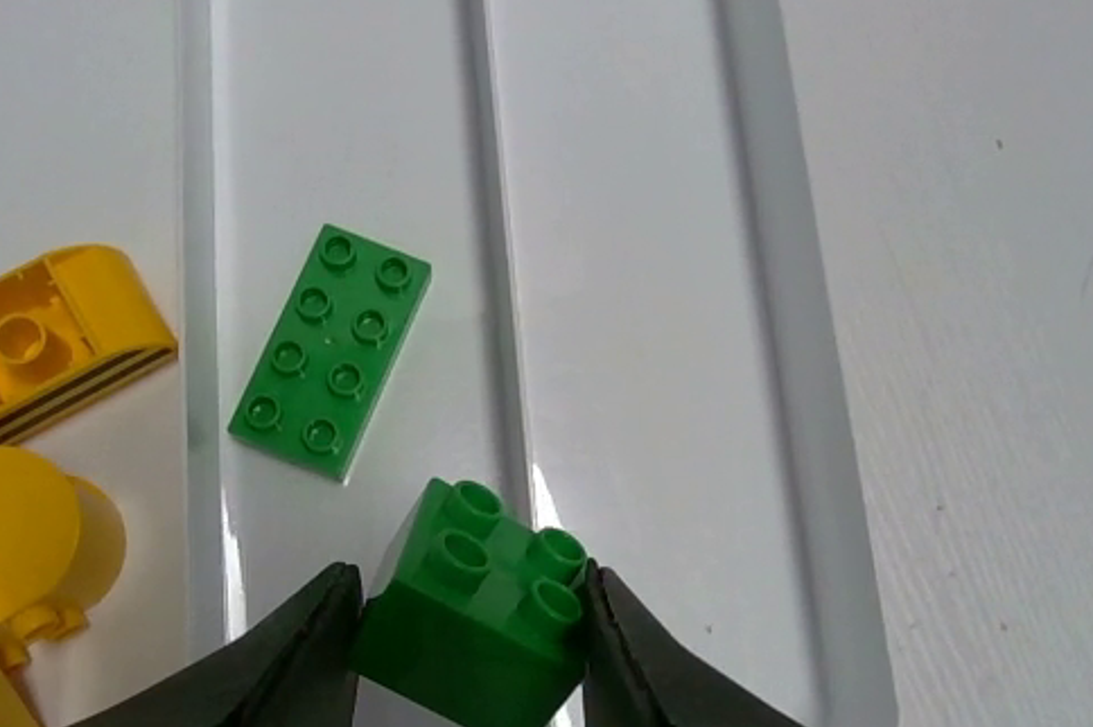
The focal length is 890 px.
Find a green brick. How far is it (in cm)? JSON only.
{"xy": [305, 409], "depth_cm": 23.0}
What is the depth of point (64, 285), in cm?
21.8
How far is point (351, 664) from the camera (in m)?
0.10
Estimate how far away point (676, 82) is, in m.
0.27
